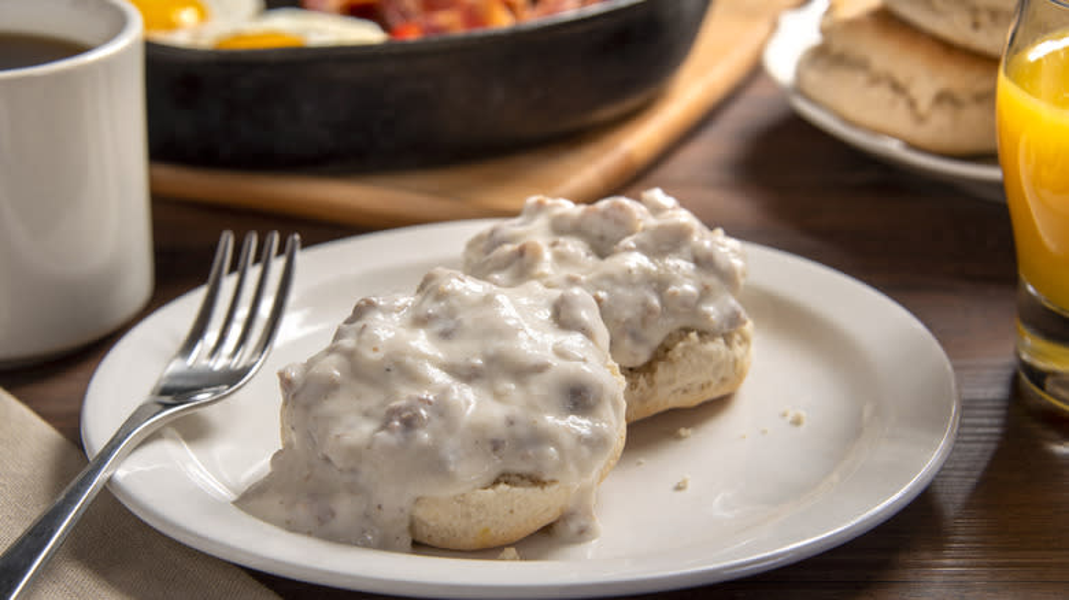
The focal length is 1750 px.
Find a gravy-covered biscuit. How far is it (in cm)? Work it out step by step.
Pixel: (448, 419)
Opposite edges: (237, 502), (616, 370)
Size in pixels = sqrt((616 - 237)**2 + (502 - 370)**2) = 401 px
Physical size ~ 9.6 cm
Depth = focal length * physical size / size in pixels = 1750 * 9.6 / 401 = 41.9 cm
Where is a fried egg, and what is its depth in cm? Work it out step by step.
Pixel: (280, 30)
Opposite edges: (154, 39), (381, 28)
Size in pixels = sqrt((381 - 154)**2 + (39 - 28)**2) = 227 px
Physical size ~ 9.3 cm
Depth = focal length * physical size / size in pixels = 1750 * 9.3 / 227 = 71.7 cm
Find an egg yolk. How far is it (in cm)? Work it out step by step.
Pixel: (258, 40)
Opposite edges: (215, 41), (303, 40)
Size in pixels = sqrt((303 - 215)**2 + (41 - 40)**2) = 88 px
Physical size ~ 3.5 cm
Depth = focal length * physical size / size in pixels = 1750 * 3.5 / 88 = 69.6 cm
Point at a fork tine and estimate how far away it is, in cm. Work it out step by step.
Pixel: (277, 300)
Opposite edges: (258, 363), (298, 234)
Size in pixels = sqrt((298 - 258)**2 + (363 - 234)**2) = 135 px
Physical size ~ 3.9 cm
Depth = focal length * physical size / size in pixels = 1750 * 3.9 / 135 = 50.6 cm
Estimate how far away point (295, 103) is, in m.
0.594
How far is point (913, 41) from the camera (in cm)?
62.0
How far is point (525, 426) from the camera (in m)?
0.416
